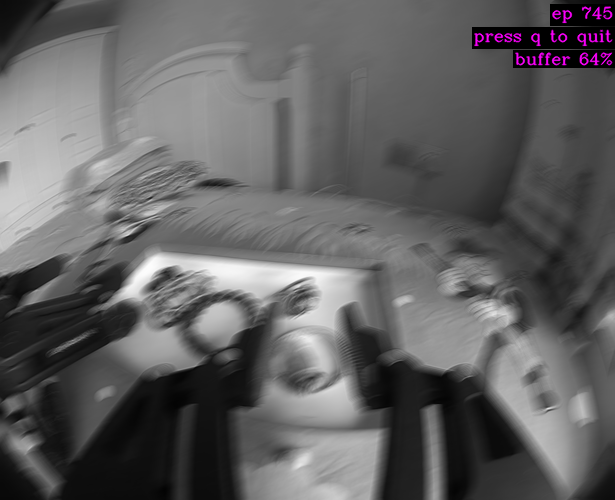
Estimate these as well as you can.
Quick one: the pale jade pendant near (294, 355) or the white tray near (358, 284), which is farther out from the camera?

white tray

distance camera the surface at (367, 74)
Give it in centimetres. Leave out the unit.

57.3

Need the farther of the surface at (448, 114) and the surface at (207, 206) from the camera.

surface at (448, 114)

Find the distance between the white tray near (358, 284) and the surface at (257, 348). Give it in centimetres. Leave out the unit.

19.0

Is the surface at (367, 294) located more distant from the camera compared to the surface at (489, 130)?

no

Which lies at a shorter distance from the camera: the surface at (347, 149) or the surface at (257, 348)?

surface at (257, 348)

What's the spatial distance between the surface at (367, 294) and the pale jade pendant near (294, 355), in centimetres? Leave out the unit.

10.9

